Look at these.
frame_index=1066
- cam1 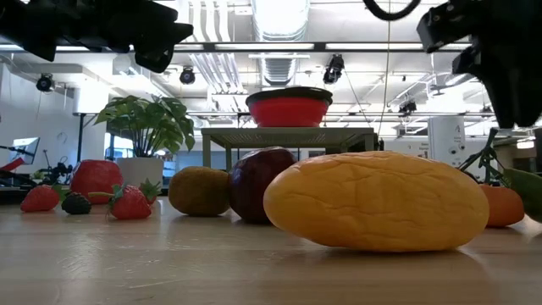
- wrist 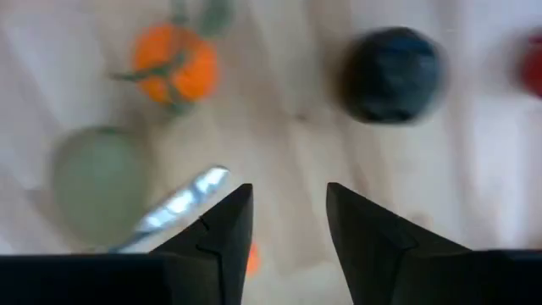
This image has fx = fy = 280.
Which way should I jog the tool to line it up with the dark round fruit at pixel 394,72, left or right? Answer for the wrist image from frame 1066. In the photo, the dark round fruit at pixel 394,72 is found to the right of the gripper.
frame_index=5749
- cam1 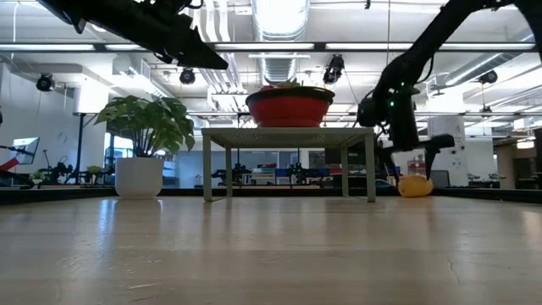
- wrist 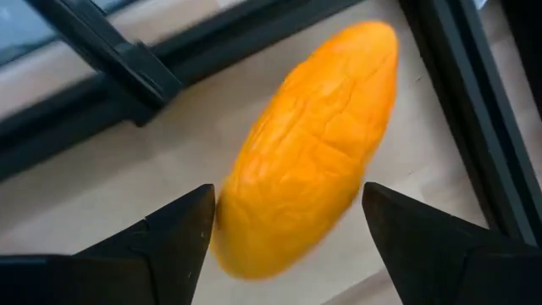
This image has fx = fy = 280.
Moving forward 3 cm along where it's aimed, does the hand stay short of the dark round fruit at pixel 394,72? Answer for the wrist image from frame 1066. Yes
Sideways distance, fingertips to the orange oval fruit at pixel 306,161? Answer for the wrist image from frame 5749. Centering the tool tip on the orange oval fruit at pixel 306,161 calls for a sideways translation of 0.2 cm right.
